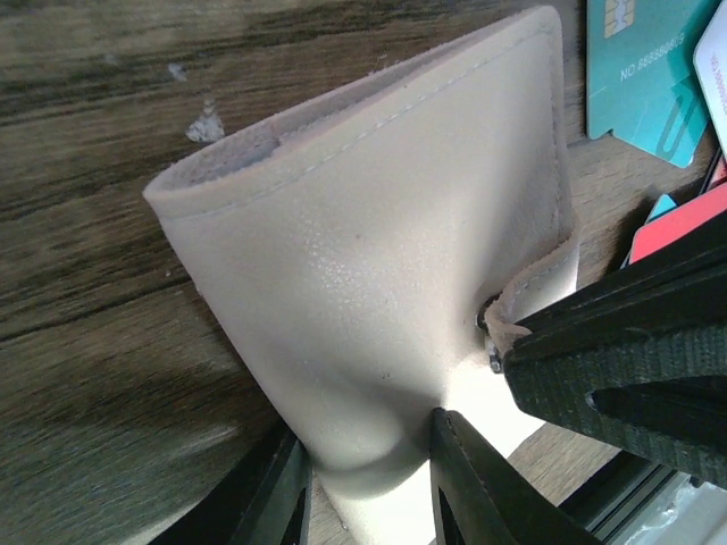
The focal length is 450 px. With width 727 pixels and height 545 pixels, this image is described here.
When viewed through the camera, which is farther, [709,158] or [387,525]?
[709,158]

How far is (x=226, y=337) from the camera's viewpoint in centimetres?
7.8

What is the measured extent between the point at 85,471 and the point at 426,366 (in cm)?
6.3

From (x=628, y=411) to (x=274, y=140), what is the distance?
74mm

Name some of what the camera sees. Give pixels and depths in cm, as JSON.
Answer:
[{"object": "red card", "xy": [682, 221], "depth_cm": 15.3}, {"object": "teal card", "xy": [642, 57], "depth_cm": 11.3}, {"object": "beige card holder", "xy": [375, 239], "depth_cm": 7.2}]

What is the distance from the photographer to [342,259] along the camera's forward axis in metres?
0.07

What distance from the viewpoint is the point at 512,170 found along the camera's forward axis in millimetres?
84

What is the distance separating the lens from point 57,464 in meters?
0.07

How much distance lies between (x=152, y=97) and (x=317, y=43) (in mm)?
26

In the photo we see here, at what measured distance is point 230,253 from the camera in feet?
0.20

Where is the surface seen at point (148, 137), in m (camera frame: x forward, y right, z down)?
(0.060, -0.030, -0.019)

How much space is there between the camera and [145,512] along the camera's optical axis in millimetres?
82

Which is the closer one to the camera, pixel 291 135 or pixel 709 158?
pixel 291 135

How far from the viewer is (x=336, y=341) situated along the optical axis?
76 mm

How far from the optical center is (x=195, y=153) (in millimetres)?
63

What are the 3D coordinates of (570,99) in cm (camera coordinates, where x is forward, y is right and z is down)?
(10.5, 4.8, -4.2)

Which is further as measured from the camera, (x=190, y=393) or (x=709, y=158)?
(x=709, y=158)

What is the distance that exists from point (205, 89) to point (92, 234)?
25 mm
